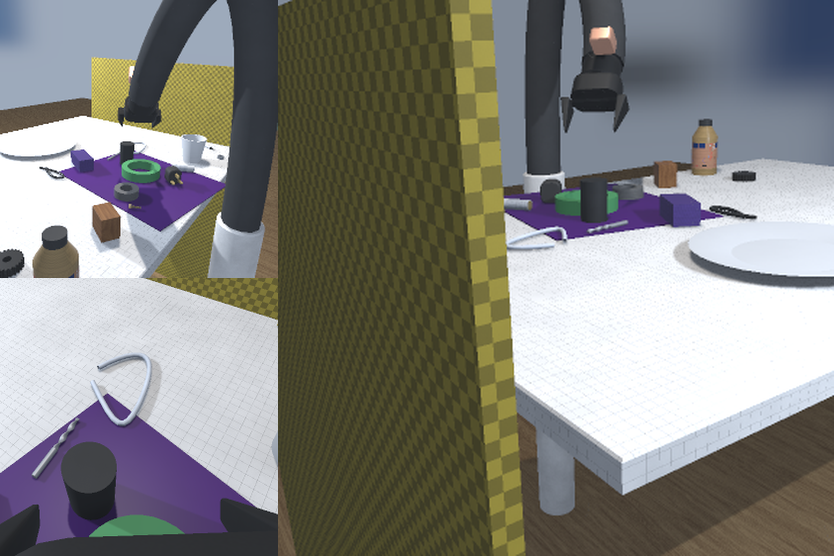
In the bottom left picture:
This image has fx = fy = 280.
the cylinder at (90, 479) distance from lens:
8.2 in.
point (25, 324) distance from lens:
16.4 in.
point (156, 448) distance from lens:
12.0 in.
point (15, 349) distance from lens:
14.9 in.
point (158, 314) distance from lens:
17.9 in.
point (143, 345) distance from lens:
15.9 in.
